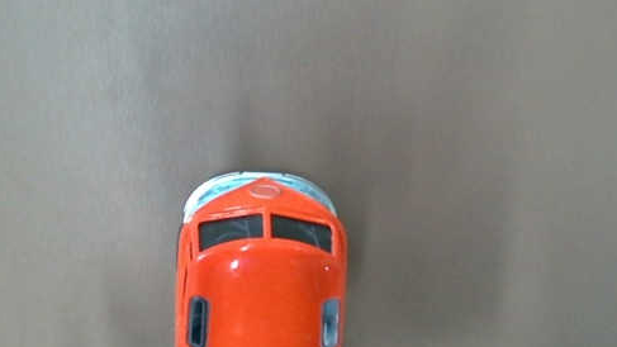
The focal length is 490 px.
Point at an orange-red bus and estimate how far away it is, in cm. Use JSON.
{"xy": [261, 267], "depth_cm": 12.4}
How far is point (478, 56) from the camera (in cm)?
16.5
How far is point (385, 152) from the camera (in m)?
0.169
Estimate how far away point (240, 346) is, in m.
0.125
